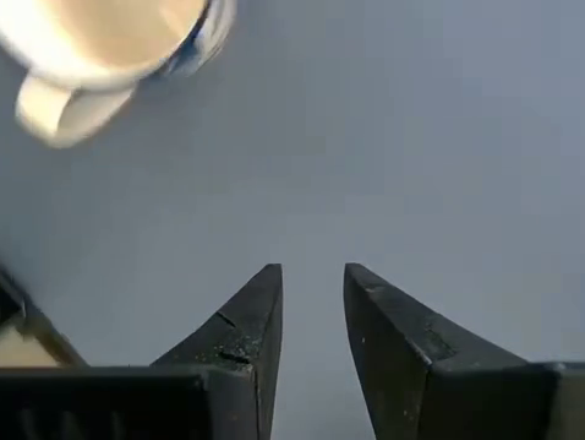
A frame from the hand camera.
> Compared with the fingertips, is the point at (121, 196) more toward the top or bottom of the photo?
top
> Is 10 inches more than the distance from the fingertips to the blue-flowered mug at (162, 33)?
yes
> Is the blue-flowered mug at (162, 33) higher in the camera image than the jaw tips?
yes
